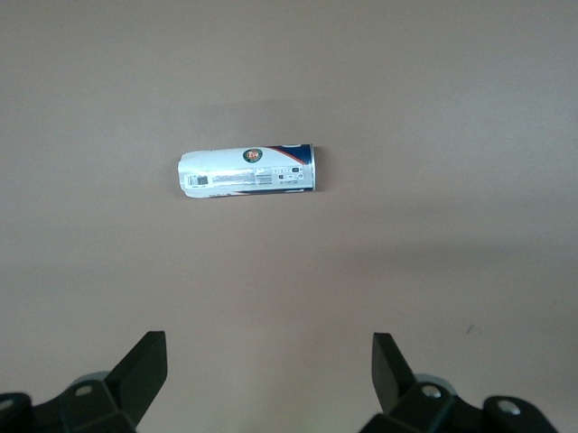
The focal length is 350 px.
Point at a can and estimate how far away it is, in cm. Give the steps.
Pixel: (265, 169)
Opposite edges: (179, 175), (314, 167)
Span in the image = sqrt((314 - 179)^2 + (175 - 167)^2) = 135 px
Physical span: about 20.6 cm
Distance = focal length * physical span / span in the image = 350 * 20.6 / 135 = 53.4 cm
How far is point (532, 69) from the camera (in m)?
0.567
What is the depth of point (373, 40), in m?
0.565
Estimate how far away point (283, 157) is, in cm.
52.5
